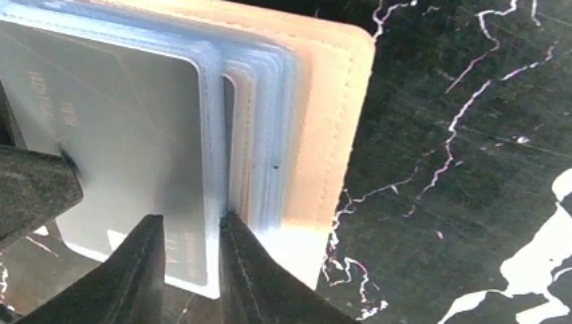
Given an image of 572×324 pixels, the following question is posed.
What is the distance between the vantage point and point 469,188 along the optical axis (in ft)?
0.43

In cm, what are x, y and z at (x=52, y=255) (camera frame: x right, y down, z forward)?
(-8.9, 3.6, 21.2)

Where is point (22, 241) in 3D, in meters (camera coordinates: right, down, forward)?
(-0.102, 0.031, 0.213)

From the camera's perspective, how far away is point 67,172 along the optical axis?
0.458ft

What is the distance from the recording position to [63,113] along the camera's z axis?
13.1 cm

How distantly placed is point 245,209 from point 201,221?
0.01 metres

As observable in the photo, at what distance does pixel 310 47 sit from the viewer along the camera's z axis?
0.11m

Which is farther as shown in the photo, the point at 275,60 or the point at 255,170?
the point at 255,170

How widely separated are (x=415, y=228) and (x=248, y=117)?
5.2 cm

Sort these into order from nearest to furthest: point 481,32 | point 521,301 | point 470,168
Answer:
point 481,32 < point 470,168 < point 521,301

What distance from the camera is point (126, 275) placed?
0.10 meters

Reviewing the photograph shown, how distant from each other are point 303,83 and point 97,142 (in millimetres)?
53

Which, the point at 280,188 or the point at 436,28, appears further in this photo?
the point at 280,188

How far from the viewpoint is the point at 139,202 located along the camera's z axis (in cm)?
14.7

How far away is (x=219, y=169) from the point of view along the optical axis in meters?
0.13

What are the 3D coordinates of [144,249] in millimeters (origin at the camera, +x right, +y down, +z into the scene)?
(-28, 17, 110)

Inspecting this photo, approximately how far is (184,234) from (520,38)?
3.56 inches

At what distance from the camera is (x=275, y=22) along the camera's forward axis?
0.11 m

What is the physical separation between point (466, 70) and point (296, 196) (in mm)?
50

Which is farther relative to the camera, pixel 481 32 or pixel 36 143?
pixel 36 143

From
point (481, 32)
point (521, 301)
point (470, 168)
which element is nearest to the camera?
point (481, 32)

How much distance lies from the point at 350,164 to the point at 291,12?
0.04m

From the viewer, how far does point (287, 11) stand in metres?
0.11
